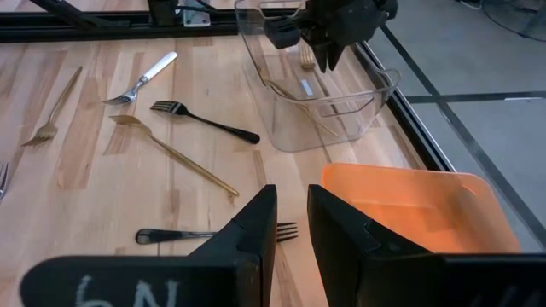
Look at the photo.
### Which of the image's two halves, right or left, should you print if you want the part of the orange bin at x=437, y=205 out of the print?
Left.

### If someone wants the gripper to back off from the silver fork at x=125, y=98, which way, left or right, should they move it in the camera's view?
Right.

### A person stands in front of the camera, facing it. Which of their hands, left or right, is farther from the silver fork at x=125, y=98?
Left.

